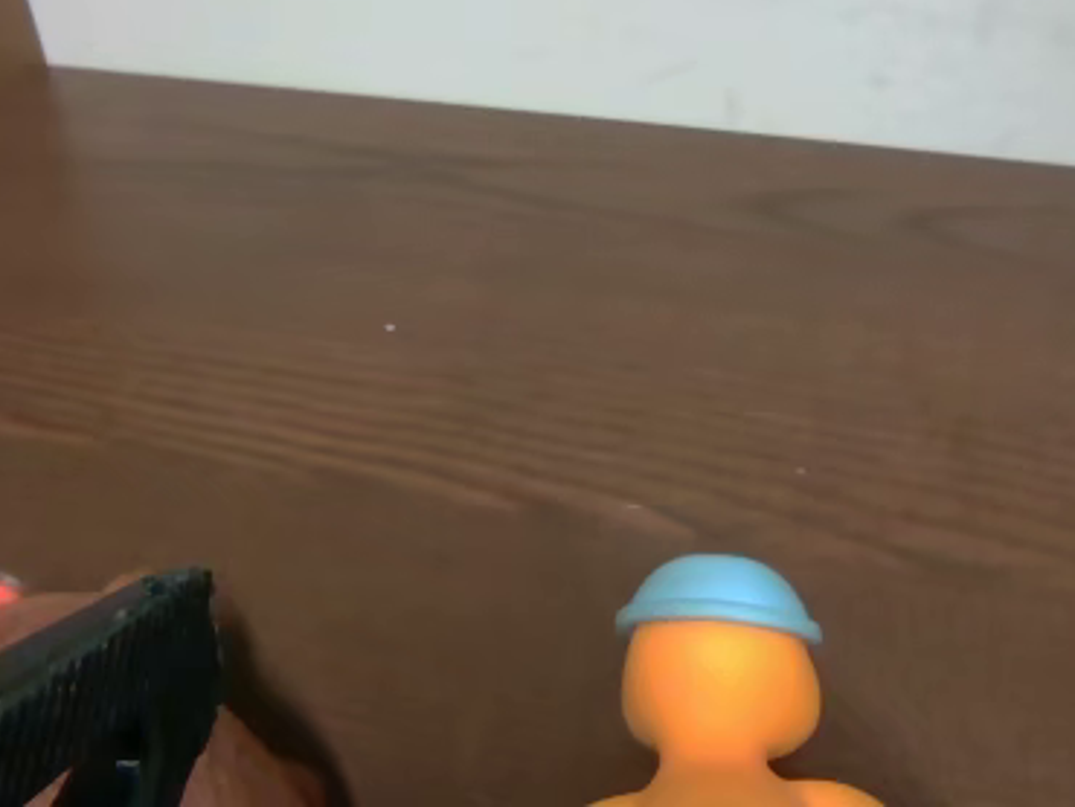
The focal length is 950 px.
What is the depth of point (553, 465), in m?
0.345
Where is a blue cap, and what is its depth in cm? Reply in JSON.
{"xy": [719, 587], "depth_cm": 23.9}
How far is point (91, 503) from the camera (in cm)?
32.0
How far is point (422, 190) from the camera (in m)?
0.524
